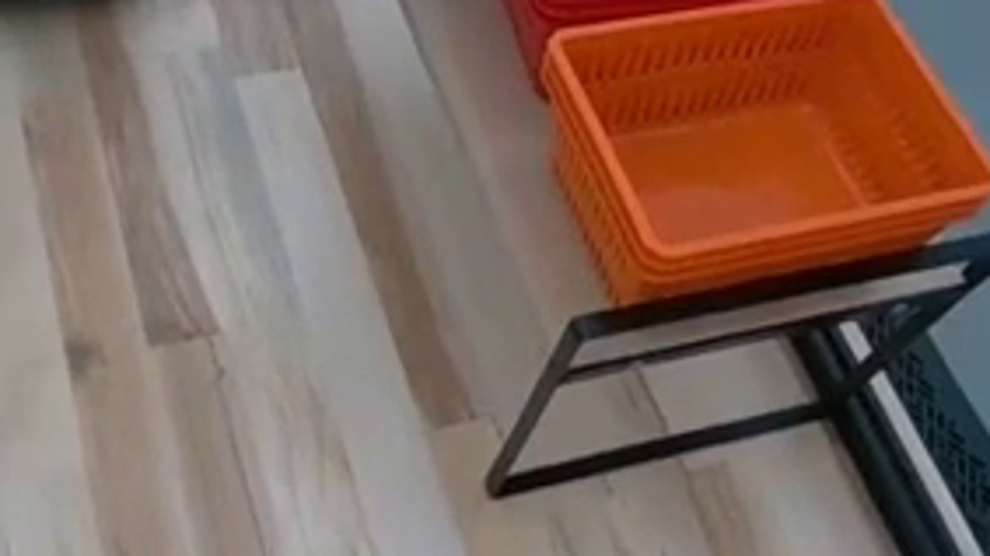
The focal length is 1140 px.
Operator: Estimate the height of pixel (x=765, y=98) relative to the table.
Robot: 171 millimetres
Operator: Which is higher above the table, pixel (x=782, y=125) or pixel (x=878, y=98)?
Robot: Pixel (x=878, y=98)
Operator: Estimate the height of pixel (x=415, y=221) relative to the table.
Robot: 0 millimetres
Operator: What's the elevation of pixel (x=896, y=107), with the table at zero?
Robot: 200 millimetres
